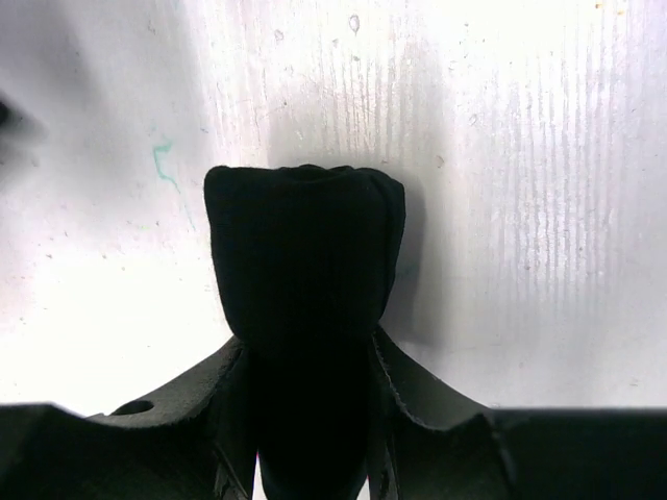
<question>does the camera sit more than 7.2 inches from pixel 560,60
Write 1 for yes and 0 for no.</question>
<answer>0</answer>
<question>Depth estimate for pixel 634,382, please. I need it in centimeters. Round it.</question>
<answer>13 centimeters</answer>
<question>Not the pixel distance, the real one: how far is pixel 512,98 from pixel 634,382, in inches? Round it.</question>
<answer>4 inches</answer>
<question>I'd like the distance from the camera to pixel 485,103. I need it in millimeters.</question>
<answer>120 millimeters</answer>
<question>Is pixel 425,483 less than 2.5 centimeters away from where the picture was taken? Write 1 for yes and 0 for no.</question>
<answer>0</answer>
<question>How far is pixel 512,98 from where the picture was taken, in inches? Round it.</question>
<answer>5 inches</answer>
